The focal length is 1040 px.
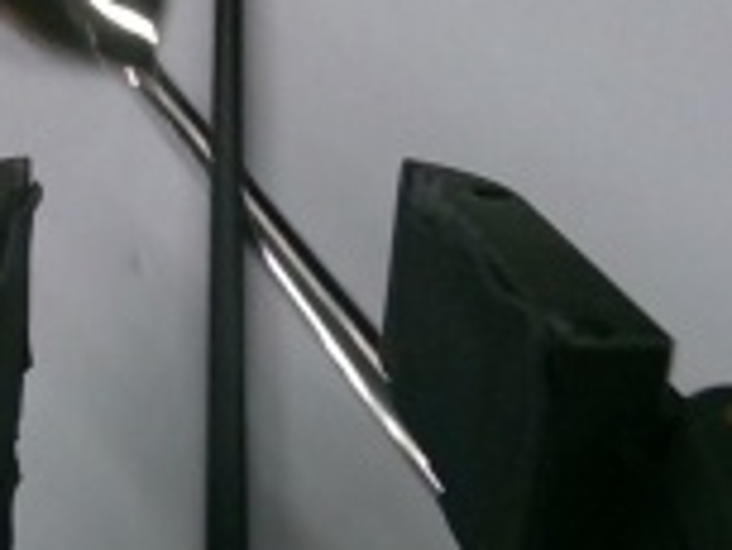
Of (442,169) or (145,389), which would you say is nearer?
(442,169)

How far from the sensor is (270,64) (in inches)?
6.43

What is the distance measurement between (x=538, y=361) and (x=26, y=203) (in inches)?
1.80

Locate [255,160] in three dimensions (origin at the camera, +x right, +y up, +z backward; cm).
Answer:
(-1.7, 1.7, -15.6)

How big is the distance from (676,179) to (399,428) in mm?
56

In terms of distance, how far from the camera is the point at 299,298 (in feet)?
0.48

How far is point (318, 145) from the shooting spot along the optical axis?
0.518 ft

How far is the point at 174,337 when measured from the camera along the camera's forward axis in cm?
14.3

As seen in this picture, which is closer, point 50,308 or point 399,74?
point 50,308

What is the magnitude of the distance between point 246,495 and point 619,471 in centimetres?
6.7

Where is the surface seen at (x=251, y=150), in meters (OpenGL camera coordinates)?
(-0.017, 0.019, -0.156)

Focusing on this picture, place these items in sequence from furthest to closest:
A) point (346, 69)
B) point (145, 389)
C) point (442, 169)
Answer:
point (346, 69)
point (145, 389)
point (442, 169)

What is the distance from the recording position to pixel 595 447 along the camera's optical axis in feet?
0.25

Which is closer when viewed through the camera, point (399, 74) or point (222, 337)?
point (222, 337)

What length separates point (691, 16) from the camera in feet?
0.57

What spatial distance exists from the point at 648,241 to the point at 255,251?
5.4 cm

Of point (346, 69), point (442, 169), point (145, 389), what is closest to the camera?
point (442, 169)

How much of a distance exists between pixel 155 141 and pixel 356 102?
0.103ft

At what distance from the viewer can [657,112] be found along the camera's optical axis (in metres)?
0.17

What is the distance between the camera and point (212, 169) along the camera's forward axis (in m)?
0.15

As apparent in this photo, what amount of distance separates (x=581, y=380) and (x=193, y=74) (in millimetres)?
103

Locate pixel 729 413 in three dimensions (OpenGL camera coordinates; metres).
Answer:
(0.022, -0.009, -0.075)

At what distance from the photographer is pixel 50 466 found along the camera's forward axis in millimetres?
133
